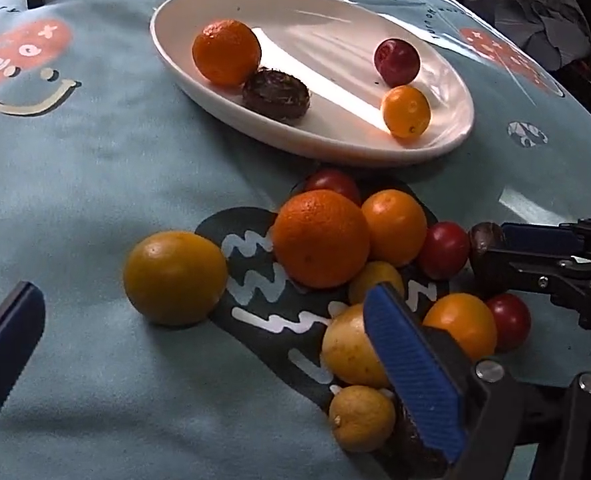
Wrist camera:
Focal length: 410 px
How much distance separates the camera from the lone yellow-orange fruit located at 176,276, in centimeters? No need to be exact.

Depth: 15 cm.

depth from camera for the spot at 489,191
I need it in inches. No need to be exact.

About 11 in from the camera.

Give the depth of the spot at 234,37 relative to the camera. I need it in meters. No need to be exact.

That's 0.23 m.

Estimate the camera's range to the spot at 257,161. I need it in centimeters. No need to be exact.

Depth: 23 cm.

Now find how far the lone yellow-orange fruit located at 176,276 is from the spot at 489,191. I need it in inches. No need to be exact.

Somewhere around 9 in.

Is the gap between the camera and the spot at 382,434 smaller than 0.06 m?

No

